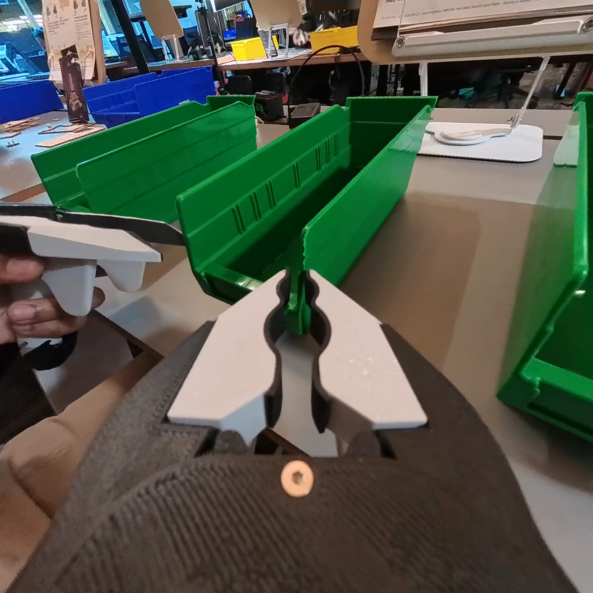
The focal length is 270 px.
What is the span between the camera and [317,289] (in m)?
0.114

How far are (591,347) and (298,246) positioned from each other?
244mm

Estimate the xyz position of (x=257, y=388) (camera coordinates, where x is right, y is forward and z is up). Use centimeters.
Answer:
(-1.0, 7.1, -2.4)

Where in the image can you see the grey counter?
(428, 252)

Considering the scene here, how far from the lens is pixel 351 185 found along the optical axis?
0.557 feet

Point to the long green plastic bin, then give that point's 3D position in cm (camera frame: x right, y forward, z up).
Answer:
[291,197], at (-0.5, 27.1, 10.2)

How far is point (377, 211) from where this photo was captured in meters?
0.254

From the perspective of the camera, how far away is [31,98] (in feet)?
3.680

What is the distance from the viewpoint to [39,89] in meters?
1.136

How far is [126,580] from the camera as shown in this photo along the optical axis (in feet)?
0.129

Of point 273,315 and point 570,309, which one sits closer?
point 273,315

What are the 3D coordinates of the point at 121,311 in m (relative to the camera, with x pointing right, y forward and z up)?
(-0.168, 0.258, -0.014)

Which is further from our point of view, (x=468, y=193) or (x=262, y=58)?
(x=262, y=58)

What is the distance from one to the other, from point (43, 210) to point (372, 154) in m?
0.341

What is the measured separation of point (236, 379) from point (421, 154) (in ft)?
1.624

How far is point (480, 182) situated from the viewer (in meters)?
0.349

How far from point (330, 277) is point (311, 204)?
0.472 ft

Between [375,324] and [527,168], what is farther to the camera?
[527,168]

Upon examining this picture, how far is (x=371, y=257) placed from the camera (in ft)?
0.889
